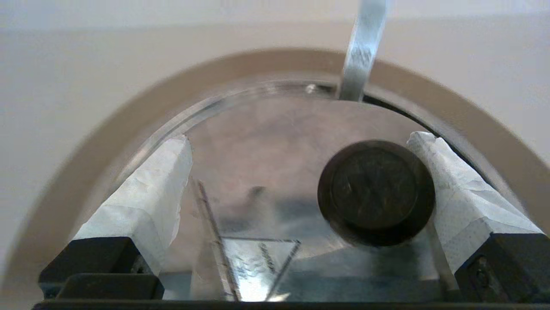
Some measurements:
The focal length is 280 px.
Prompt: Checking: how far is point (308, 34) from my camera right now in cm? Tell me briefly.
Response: Close to 25.9cm.

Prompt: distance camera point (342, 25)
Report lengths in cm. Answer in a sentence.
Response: I'd estimate 26.7cm.

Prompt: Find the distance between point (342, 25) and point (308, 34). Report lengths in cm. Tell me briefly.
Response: 3.7cm

